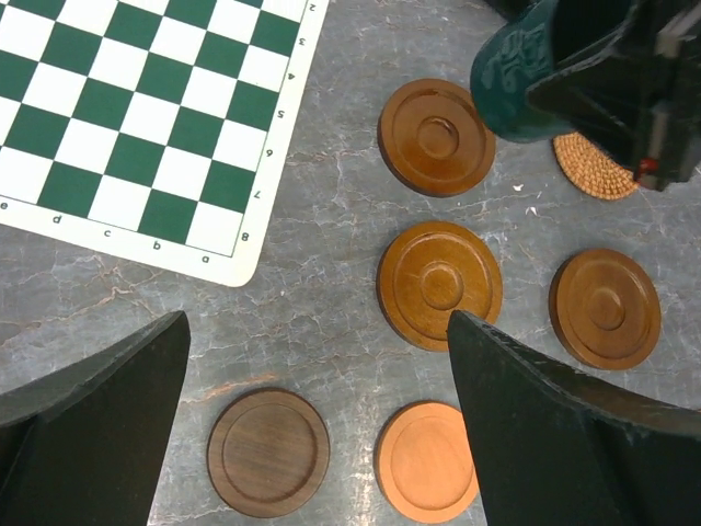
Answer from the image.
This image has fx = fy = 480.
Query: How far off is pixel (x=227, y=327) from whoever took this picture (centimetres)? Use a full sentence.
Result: From the lens, pixel (x=227, y=327) is about 35.5 cm away.
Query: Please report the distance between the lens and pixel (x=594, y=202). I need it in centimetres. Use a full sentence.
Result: From the viewpoint of this photo, pixel (x=594, y=202) is 46.6 cm away.
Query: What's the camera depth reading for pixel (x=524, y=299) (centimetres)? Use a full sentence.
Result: The picture puts pixel (x=524, y=299) at a depth of 42.6 cm.
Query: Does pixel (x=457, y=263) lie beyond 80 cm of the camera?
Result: No.
